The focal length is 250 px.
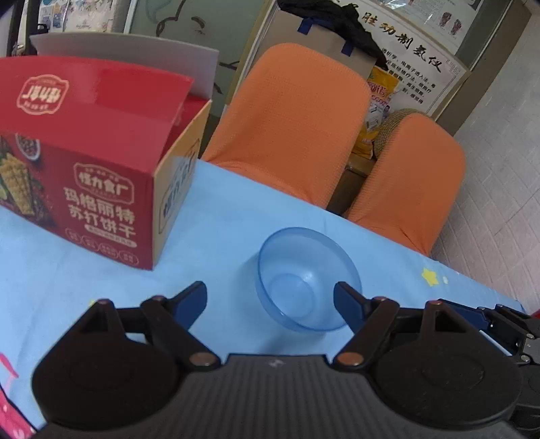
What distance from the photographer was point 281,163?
0.723 meters

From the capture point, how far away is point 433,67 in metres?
0.823

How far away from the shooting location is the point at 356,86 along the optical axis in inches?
23.44

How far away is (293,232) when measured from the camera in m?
0.237

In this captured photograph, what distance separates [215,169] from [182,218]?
0.309ft

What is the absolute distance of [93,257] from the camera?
0.177 metres

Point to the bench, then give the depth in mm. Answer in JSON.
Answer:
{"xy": [236, 216], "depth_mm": 275}

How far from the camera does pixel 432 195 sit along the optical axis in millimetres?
763

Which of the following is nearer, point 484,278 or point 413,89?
point 484,278

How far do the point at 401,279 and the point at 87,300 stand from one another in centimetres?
36.4

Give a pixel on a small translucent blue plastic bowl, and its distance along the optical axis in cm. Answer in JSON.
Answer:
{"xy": [305, 280], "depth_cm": 25.6}

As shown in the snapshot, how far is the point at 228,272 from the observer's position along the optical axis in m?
0.227

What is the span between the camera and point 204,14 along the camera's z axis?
840 mm

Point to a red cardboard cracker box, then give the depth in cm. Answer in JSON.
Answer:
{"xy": [84, 162], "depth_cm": 11.2}

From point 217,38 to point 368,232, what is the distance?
1.149 metres

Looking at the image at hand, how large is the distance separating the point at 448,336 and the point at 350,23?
100.4 centimetres

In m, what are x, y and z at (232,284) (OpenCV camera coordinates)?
(-0.042, 0.054, 0.222)

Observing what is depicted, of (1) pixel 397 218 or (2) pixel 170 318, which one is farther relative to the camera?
(1) pixel 397 218

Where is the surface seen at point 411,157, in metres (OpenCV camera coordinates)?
(0.423, -0.213, 0.707)

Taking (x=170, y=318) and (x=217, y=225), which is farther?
(x=217, y=225)
